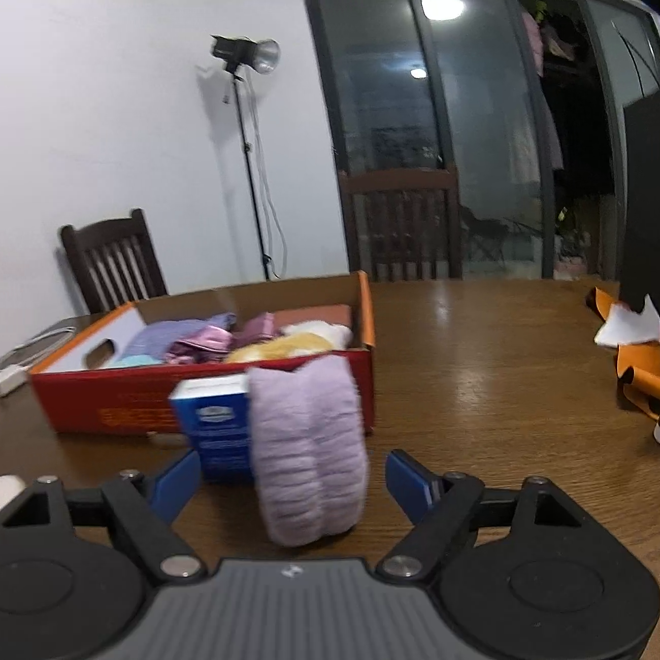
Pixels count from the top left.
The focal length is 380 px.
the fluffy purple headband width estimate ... 6 centimeters
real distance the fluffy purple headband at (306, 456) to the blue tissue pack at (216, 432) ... 7 centimeters
